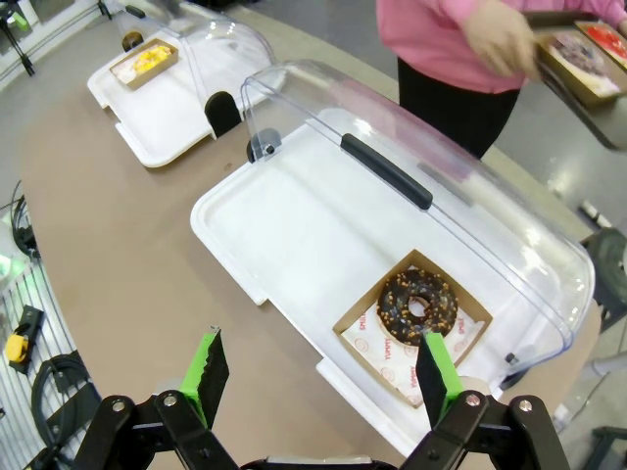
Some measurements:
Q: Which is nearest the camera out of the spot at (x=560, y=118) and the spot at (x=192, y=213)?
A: the spot at (x=192, y=213)
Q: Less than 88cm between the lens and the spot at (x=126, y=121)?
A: yes
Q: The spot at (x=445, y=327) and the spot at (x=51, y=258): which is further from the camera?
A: the spot at (x=51, y=258)
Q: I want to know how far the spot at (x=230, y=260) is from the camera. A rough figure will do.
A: 44cm
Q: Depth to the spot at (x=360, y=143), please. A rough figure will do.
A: 28cm
